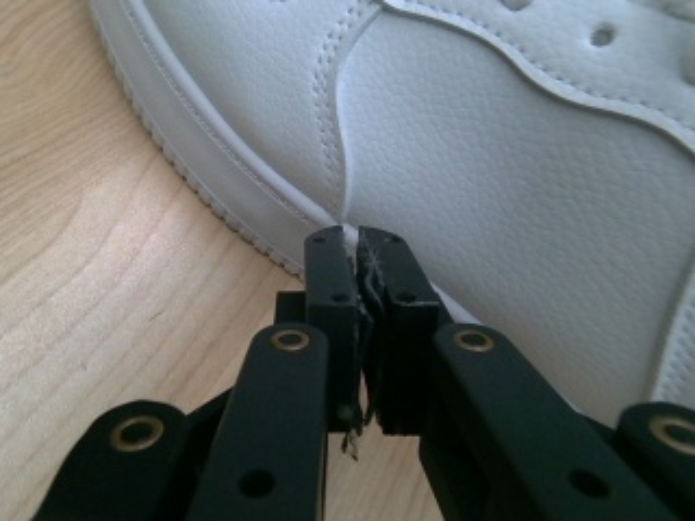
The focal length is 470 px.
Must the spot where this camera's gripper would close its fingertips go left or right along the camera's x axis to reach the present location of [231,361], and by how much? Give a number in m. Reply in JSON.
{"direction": "left", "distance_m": 0.029}

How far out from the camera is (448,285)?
100 mm

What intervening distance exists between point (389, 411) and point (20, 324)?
0.086m

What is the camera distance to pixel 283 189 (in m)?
0.113

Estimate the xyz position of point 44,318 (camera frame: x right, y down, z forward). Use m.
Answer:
(-0.072, 0.014, 0.105)

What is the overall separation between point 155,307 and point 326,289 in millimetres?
58

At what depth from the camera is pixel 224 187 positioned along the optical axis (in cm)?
12.2

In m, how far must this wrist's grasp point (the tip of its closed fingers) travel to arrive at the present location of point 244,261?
0.034

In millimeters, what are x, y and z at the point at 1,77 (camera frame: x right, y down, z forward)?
(-95, -50, 120)

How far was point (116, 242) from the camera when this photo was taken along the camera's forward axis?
11.8cm

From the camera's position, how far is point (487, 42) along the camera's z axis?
0.090 metres

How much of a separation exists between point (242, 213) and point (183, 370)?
4.3 cm

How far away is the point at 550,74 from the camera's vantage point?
8.7cm

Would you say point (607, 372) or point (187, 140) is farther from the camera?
point (187, 140)

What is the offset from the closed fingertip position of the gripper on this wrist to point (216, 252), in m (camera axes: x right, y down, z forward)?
(-0.036, -0.010, 0.015)

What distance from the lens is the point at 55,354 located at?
104 mm

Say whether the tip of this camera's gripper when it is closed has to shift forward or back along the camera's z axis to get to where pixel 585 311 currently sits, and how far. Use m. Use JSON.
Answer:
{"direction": "back", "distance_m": 0.017}

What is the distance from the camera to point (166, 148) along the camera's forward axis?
128 millimetres

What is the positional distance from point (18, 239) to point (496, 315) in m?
0.114

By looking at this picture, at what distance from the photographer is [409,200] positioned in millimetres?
104

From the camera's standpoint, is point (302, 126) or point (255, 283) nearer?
point (302, 126)

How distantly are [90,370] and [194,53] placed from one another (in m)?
0.078

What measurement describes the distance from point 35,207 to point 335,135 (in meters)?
0.078

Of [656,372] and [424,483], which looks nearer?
[656,372]

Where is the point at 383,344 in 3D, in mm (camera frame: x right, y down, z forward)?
(6, 14, 80)
